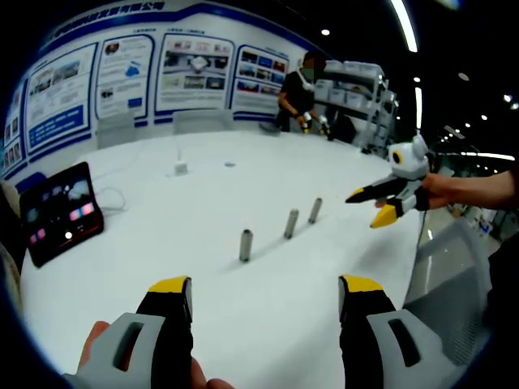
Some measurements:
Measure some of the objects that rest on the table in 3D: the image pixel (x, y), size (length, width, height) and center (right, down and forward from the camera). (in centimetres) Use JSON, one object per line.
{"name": "silver metal cylinder", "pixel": [246, 237], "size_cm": [1.5, 0.9, 5.7], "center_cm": [-2.0, 7.5, 23.1]}

